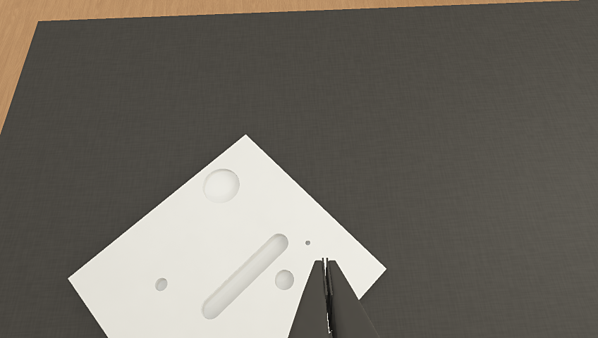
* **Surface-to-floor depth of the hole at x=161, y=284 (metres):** 0.005 m
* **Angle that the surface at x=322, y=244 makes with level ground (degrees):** 0°
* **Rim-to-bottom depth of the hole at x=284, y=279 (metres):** 0.004 m
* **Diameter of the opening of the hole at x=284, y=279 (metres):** 0.017 m
